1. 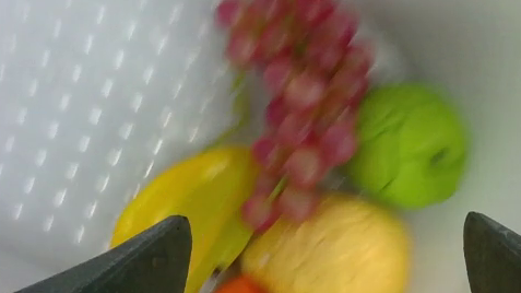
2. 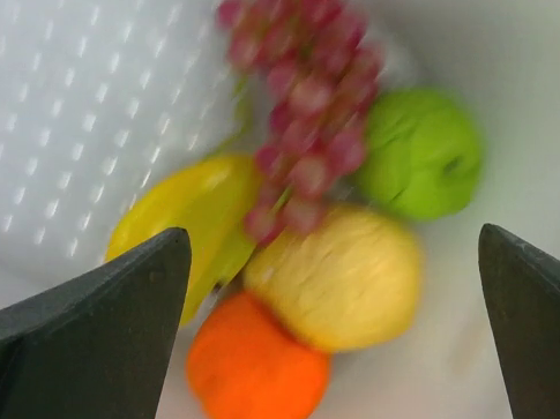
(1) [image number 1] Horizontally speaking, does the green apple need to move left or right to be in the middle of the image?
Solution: Left
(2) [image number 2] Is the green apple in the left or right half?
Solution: Right
